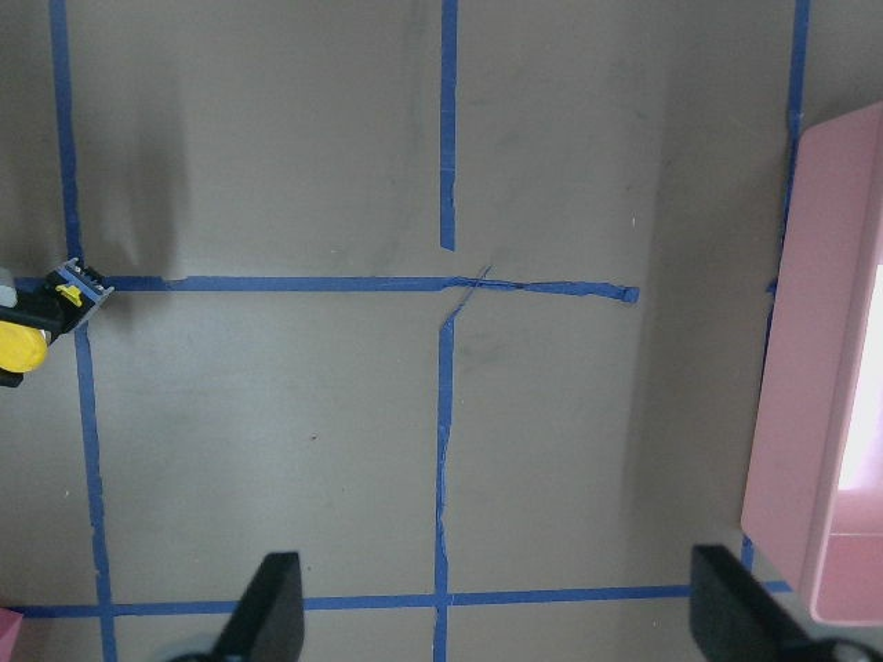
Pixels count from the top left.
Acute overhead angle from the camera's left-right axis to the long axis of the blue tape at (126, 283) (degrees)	2
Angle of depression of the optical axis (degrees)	79
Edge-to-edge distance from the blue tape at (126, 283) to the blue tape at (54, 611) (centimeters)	22.9
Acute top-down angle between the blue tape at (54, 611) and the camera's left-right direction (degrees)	0
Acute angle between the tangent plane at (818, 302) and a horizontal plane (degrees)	86
